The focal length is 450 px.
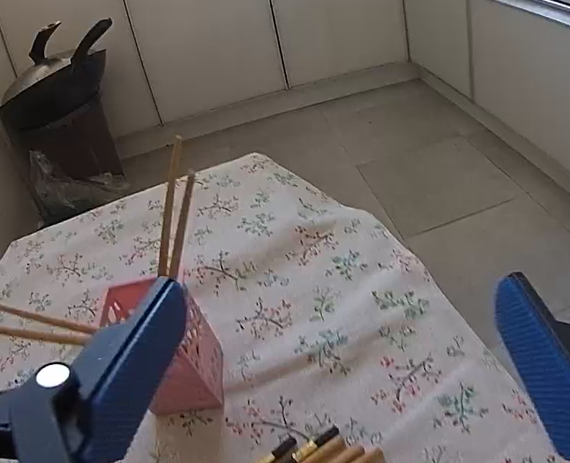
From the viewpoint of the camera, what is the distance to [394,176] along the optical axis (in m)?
1.031

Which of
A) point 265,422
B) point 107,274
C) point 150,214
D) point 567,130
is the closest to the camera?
point 265,422

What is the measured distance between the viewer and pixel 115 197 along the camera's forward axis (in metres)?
1.111

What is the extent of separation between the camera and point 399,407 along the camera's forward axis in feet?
1.087

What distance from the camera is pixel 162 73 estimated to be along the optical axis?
1.238 m

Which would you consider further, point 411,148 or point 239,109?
point 239,109

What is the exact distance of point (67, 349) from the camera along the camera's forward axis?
451 mm

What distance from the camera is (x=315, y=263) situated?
0.483m

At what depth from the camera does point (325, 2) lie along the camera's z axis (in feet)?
3.908

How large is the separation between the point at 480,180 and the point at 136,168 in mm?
972

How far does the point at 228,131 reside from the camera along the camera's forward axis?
139.9 cm

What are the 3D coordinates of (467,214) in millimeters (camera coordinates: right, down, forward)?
(372, -28, 873)

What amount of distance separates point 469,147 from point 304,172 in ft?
1.394

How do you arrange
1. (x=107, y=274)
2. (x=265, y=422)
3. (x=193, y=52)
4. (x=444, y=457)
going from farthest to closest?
(x=193, y=52), (x=107, y=274), (x=265, y=422), (x=444, y=457)

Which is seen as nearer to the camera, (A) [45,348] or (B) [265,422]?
(B) [265,422]

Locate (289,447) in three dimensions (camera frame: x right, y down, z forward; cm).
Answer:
(-0.1, 16.9, 32.3)

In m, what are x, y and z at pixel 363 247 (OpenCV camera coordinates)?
(0.084, 0.018, 0.485)

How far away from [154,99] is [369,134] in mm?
652

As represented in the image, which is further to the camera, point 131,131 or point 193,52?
point 131,131

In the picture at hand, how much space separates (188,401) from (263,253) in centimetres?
19.4

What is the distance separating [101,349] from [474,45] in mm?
1071

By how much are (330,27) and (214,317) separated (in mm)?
1071

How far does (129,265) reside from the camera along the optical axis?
0.535 metres
